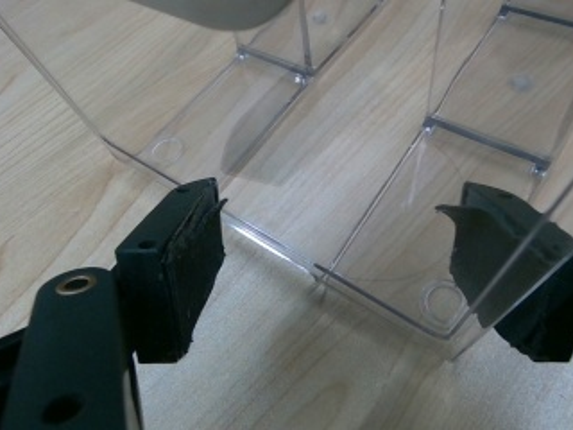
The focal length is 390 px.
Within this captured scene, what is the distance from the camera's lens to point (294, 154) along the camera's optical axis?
15.7 centimetres

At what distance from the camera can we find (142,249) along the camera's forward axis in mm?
73

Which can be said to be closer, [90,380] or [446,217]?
[90,380]

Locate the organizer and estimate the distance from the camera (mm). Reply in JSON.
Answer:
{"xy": [400, 180], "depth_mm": 142}

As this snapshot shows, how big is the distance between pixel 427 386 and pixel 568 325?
4.9cm

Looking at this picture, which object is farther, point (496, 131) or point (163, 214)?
point (496, 131)

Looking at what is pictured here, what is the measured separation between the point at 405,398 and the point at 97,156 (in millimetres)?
155

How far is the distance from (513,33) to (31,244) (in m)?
0.225

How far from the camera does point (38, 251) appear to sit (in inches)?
6.11

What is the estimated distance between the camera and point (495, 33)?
6.79 inches

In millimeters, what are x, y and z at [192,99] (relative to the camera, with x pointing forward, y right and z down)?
(184, -43, -54)

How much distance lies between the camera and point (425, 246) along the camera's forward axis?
128mm

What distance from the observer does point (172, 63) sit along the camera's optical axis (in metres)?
0.200

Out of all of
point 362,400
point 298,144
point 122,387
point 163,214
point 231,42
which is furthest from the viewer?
point 231,42

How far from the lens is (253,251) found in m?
0.138

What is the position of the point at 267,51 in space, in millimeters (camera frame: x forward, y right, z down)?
(192, -9, -81)

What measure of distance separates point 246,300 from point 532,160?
0.115m

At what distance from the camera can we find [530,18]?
0.569ft
